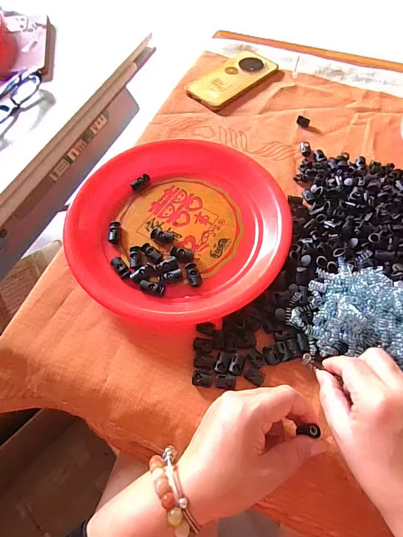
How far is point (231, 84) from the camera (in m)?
0.534
